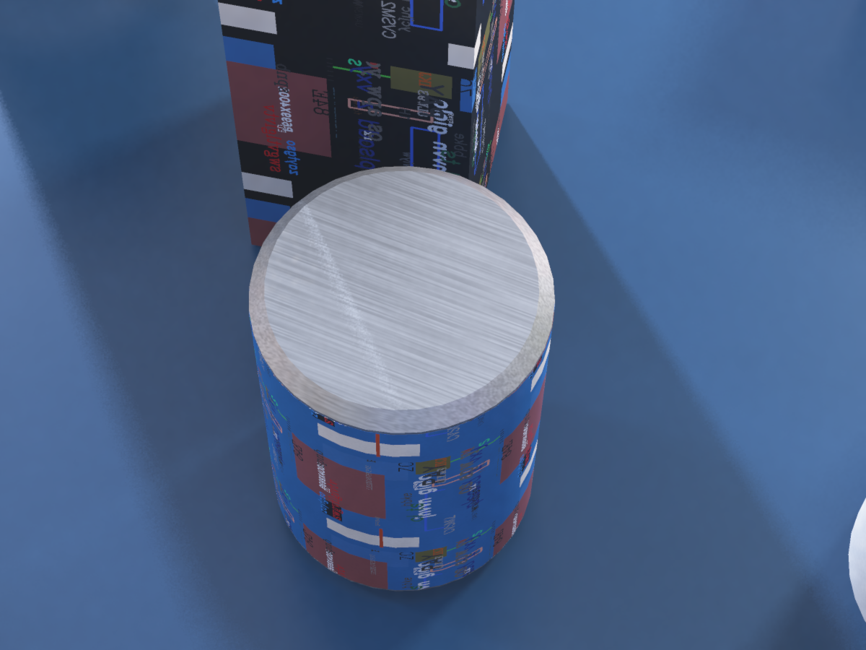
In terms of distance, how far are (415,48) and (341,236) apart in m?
0.06

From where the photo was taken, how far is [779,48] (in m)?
0.65

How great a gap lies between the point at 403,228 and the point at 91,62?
198mm

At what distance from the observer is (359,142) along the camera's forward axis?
0.55 meters

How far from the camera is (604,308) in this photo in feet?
1.97

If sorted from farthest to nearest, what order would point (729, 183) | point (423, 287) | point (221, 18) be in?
point (729, 183)
point (221, 18)
point (423, 287)

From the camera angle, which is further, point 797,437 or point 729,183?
point 729,183

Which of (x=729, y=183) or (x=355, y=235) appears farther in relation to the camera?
(x=729, y=183)

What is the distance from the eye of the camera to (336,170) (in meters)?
0.56

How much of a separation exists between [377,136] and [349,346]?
0.09m

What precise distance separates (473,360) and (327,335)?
35 mm

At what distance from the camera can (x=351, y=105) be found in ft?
1.74

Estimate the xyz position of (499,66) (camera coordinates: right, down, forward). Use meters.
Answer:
(0.019, -0.075, 0.579)

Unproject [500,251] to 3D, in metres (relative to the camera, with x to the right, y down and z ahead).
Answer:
(0.016, -0.018, 0.480)

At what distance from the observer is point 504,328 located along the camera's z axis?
470mm

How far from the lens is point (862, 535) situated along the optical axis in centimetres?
54.3

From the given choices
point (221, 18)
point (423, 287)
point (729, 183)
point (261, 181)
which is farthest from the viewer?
point (729, 183)

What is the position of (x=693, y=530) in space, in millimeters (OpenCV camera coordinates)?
(74, 58, 565)

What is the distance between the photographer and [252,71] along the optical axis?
526 mm

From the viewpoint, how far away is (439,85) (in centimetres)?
51.4

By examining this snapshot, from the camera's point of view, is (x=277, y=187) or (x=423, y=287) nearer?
(x=423, y=287)

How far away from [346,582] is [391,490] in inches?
2.94

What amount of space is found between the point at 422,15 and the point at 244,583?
0.17 m
